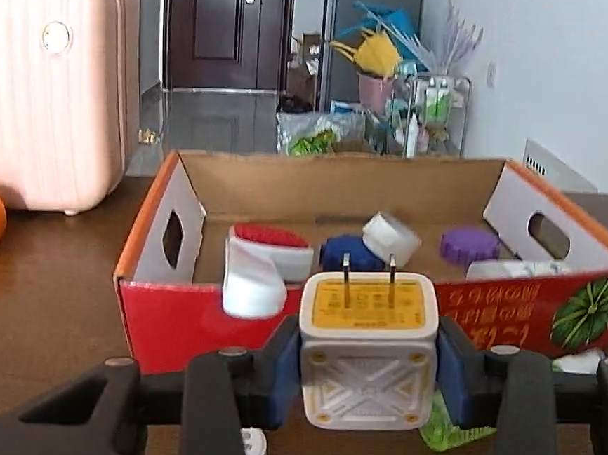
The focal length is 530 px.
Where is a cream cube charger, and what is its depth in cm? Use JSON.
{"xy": [367, 354], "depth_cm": 12.5}
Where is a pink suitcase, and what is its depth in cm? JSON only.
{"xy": [31, 41], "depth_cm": 37.5}
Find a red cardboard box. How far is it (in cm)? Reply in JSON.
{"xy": [172, 259], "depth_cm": 34.8}
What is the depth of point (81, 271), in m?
0.375
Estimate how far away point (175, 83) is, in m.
4.507
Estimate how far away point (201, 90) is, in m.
4.544
